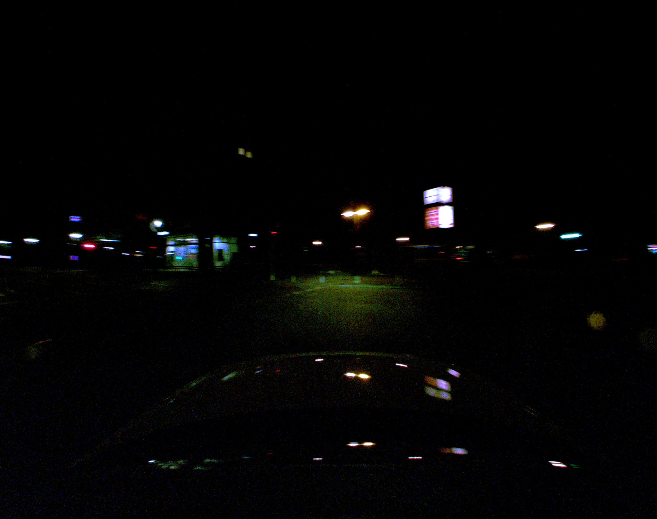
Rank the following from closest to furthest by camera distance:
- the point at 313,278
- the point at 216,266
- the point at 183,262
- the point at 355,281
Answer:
the point at 355,281 → the point at 313,278 → the point at 216,266 → the point at 183,262

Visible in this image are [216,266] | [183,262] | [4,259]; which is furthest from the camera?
[4,259]

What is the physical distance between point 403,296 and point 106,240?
131 feet

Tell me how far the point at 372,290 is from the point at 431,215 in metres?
7.03

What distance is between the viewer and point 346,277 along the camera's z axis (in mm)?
14518

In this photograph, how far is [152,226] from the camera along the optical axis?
2636 centimetres

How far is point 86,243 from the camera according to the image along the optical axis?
3796 centimetres

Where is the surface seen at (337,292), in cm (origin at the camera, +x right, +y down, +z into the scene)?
(17, 134, 963)

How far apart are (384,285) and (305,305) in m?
4.62

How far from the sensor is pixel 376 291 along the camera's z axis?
32.3 ft

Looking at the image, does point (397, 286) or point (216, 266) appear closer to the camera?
point (397, 286)

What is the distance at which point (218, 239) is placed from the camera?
26.9 metres

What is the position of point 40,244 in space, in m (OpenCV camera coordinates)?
(-65.84, -3.04, 55.39)

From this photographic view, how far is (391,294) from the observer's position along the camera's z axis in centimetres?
898

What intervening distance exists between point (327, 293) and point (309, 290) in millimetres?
1135

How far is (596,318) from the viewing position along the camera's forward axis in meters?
5.57

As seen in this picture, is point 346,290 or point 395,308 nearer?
point 395,308

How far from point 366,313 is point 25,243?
8435cm

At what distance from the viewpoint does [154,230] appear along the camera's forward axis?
26.1 meters

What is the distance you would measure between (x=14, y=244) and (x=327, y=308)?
264ft

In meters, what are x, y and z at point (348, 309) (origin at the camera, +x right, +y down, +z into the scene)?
(0.44, 1.40, 6.84)

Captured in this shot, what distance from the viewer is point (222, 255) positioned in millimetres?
25917

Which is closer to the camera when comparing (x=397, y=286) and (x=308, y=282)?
(x=397, y=286)
